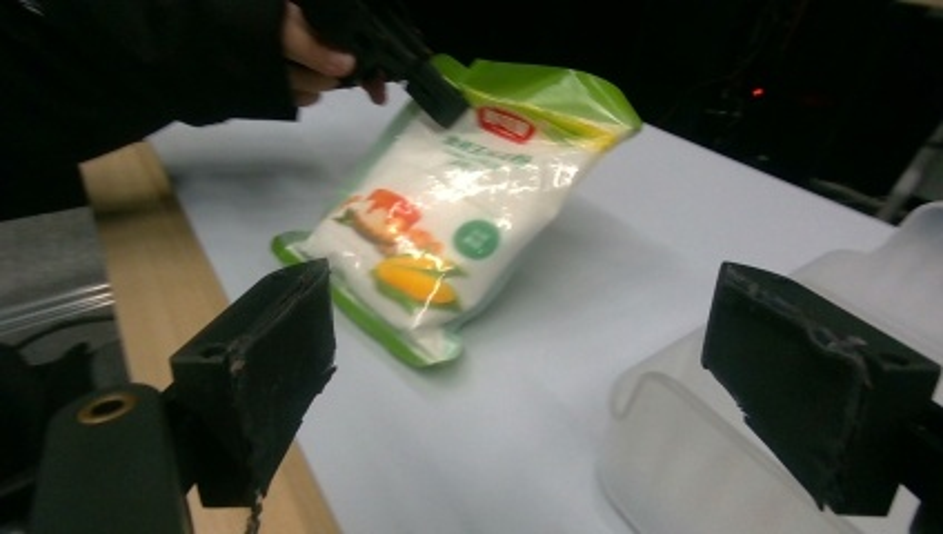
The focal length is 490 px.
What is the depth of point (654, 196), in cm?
44.0
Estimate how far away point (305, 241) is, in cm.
30.4
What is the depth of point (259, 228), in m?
0.358
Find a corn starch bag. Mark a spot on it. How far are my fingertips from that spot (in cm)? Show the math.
Where the fingertips would meet: pixel (508, 294), depth ≈ 11.2 cm
Corn starch bag: pixel (423, 236), depth ≈ 28.1 cm
Forward = object depth - fingertip depth = 28.1 - 11.2 = 16.9 cm
Right of the fingertips ≈ -3.6 cm
Down from the fingertips ≈ -2.4 cm
Distance = √(forward² + right² + down²) = √(16.9² + (-3.6)² + (-2.4)²) = 17.4 cm
